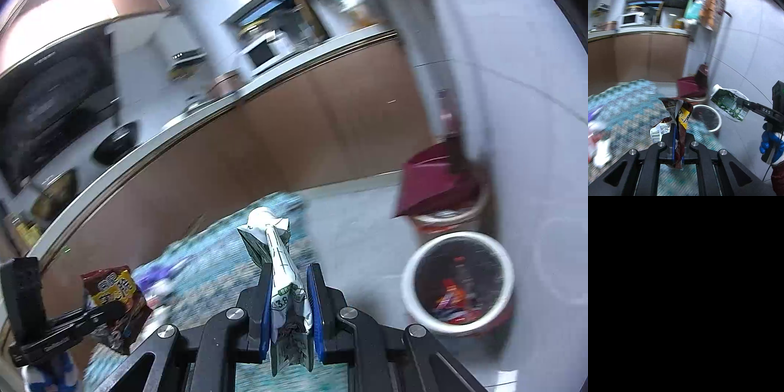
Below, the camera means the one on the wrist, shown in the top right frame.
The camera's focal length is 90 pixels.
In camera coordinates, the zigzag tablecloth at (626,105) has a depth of 29.2 centimetres.
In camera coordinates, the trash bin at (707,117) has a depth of 73.4 centimetres.
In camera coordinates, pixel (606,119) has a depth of 21.9 centimetres.
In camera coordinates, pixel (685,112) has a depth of 10.9 centimetres.
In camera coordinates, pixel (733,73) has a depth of 56.9 centimetres.
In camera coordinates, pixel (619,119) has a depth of 23.9 centimetres.
